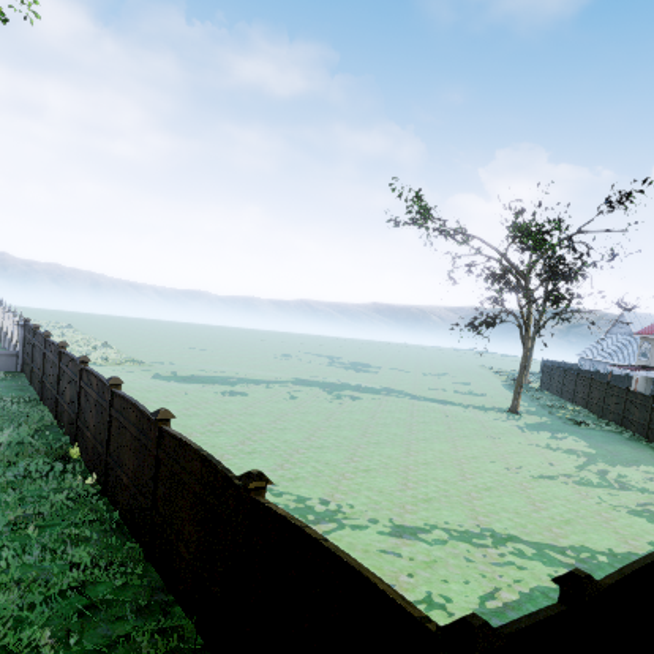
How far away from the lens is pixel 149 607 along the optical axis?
7205 mm

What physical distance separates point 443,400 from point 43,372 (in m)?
22.6

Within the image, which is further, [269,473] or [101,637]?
[269,473]

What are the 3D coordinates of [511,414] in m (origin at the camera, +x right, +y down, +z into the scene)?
(11.40, 5.47, 29.77)

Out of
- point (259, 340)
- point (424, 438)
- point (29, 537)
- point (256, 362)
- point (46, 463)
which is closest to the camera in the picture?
point (29, 537)

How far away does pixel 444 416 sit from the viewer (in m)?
25.8

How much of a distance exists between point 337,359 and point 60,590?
48429 mm

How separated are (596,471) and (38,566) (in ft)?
56.8

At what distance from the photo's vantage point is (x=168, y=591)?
7640mm

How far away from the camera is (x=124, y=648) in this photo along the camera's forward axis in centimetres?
630

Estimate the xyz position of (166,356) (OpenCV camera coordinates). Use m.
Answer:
(-12.08, 2.47, 40.12)

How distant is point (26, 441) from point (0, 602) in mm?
8231

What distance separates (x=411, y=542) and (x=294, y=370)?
1213 inches

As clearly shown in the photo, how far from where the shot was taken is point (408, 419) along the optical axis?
23.7m

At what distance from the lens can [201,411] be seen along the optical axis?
810 inches

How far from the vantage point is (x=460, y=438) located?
20.7 metres

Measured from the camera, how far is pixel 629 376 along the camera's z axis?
4680 centimetres

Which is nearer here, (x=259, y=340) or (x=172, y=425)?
(x=172, y=425)

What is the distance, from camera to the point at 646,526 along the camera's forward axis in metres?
12.2

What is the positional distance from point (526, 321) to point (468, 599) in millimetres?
25033

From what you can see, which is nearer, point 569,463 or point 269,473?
point 269,473

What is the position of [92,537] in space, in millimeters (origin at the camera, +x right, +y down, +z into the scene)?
(-3911, 3599, 8663)

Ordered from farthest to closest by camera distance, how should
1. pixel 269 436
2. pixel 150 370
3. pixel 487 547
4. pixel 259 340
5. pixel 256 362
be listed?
1. pixel 259 340
2. pixel 256 362
3. pixel 150 370
4. pixel 269 436
5. pixel 487 547
